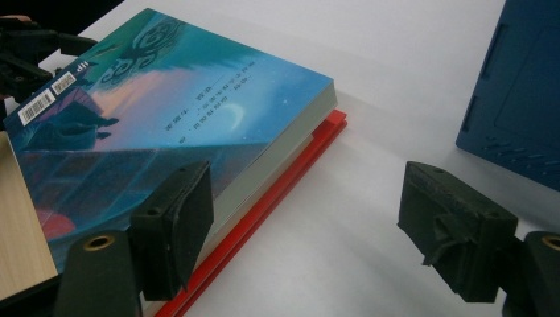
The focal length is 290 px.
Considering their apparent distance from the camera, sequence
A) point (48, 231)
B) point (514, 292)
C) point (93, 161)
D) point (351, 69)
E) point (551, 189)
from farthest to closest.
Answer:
point (351, 69)
point (93, 161)
point (48, 231)
point (551, 189)
point (514, 292)

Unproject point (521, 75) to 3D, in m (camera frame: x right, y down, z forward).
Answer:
(0.092, -0.032, 0.109)

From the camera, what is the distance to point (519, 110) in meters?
0.119

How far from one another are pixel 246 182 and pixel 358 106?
0.102m

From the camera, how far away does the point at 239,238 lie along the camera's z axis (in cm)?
16.4

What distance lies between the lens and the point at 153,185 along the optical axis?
15.0 cm

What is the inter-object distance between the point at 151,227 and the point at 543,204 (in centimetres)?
16.9

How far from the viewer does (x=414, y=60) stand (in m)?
0.206

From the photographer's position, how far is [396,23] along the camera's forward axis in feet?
0.763

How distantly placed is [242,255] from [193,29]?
179 mm

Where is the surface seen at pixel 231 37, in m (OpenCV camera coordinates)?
(-0.049, -0.124, 0.294)

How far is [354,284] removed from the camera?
5.60 inches

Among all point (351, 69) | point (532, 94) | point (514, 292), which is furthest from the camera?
point (351, 69)

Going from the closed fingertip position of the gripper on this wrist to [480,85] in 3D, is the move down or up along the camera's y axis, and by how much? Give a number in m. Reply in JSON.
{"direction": "up", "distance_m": 0.038}

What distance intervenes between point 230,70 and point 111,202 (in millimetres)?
105

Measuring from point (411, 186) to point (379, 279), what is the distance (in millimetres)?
70

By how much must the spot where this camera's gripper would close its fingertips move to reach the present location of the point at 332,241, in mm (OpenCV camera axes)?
(20, 38, 44)

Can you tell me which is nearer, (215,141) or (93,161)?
(215,141)

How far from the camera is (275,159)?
0.493ft

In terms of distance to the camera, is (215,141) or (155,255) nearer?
(155,255)

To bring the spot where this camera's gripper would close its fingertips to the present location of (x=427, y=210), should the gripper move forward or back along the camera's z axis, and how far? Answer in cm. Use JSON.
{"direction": "back", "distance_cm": 2.9}

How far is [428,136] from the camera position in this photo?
170 mm

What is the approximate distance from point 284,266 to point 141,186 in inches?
3.50

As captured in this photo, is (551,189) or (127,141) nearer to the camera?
(551,189)

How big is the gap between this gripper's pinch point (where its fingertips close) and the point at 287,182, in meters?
0.061

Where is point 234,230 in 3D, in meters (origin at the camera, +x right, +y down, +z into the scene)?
(-0.026, 0.041, 0.164)

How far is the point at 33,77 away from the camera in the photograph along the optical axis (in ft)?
0.874
